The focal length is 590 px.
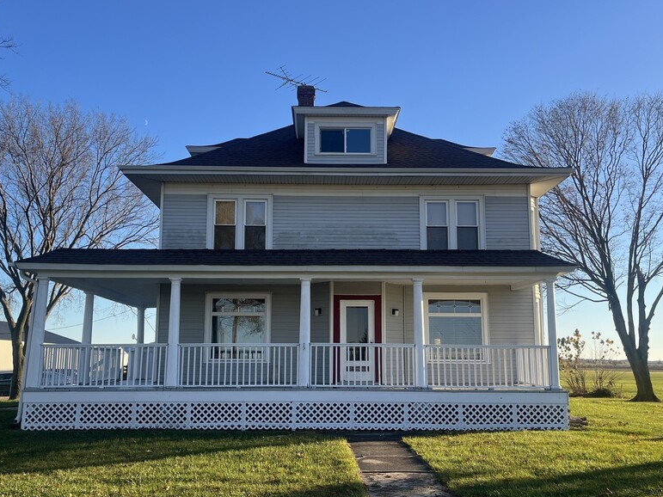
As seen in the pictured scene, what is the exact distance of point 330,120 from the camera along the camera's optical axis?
52.7ft

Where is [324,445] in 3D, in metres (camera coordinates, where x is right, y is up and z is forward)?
(-0.12, -3.47, 10.25)

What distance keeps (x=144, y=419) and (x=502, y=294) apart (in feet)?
30.0

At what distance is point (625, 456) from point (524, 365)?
12.5ft

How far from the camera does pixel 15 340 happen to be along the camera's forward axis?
24729 mm

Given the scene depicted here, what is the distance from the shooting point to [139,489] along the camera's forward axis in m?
7.22

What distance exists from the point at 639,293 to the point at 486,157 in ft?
47.8

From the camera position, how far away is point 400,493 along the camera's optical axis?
24.0 feet

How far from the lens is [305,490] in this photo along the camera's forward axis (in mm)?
7165

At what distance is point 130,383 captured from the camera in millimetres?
12789

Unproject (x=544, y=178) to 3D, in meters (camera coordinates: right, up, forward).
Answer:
(5.34, 1.75, 14.90)

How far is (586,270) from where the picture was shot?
1065 inches

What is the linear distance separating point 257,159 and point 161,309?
15.3ft

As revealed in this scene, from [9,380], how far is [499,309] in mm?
28418

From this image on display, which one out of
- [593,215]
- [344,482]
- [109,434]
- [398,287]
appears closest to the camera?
[344,482]

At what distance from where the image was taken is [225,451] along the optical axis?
983cm

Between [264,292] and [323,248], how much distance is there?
1.89 m

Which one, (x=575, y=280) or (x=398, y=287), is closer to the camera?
(x=398, y=287)

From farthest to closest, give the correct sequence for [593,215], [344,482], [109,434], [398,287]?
[593,215]
[398,287]
[109,434]
[344,482]

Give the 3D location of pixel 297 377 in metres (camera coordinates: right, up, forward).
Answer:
(-0.73, -2.79, 12.70)

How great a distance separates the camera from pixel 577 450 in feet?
32.6

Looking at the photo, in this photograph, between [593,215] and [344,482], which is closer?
[344,482]
